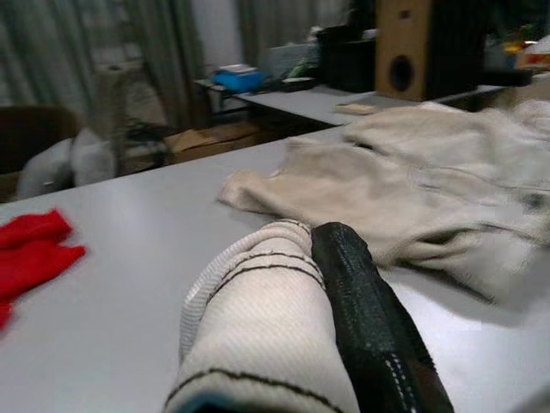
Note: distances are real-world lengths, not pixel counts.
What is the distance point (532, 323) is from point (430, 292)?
8.0 cm

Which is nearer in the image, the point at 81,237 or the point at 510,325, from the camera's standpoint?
the point at 510,325

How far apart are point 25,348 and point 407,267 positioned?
377mm

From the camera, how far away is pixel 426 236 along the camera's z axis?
356 mm

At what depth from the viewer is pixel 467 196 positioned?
389 mm

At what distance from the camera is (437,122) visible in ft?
1.717

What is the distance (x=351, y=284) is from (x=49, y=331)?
0.371 metres

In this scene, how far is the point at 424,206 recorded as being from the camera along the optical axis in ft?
1.329

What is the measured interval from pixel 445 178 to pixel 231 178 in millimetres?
310

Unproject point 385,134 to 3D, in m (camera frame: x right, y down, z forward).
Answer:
(0.177, -0.108, 0.560)

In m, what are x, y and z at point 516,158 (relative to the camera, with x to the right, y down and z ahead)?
(0.272, -0.049, 0.393)

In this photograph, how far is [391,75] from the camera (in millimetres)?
1047

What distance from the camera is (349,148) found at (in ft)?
1.754

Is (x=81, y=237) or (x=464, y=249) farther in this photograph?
(x=81, y=237)

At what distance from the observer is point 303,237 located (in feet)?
0.289

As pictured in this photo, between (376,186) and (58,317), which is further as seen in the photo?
(376,186)

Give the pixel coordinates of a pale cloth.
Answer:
[259, 326]

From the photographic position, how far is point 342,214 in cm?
43.7
